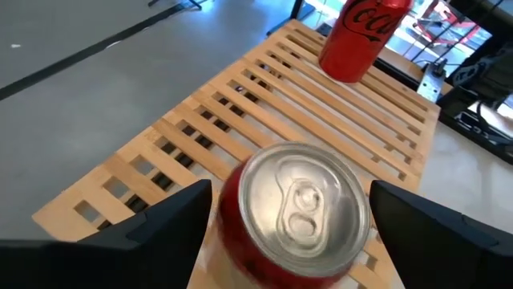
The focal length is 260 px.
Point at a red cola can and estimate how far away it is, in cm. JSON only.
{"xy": [369, 19], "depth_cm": 26.2}
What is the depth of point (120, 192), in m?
0.216
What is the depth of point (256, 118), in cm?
28.1
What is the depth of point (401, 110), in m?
0.346
